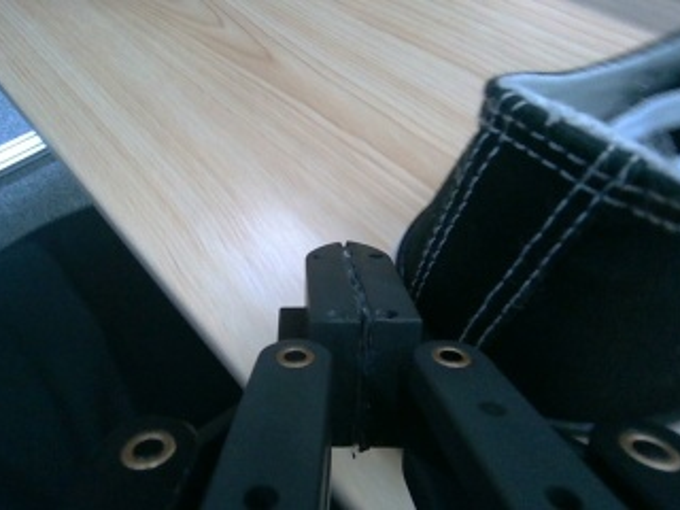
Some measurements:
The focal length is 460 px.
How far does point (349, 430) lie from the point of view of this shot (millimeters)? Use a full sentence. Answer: Along the camera's viewing axis, point (349, 430) is 82 millimeters out.
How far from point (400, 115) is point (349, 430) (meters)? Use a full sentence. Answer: Taking depth into account, point (349, 430) and point (400, 115) are 0.140 meters apart.
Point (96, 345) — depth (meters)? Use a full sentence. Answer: Seen from the camera, point (96, 345) lies at a depth of 0.209 meters.
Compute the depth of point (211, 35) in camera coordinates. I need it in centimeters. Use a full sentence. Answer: The distance from the camera to point (211, 35) is 22.2 centimeters.
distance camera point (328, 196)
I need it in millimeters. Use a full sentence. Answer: From where the picture was taken, point (328, 196) is about 163 millimeters away.
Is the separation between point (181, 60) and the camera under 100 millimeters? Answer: No.
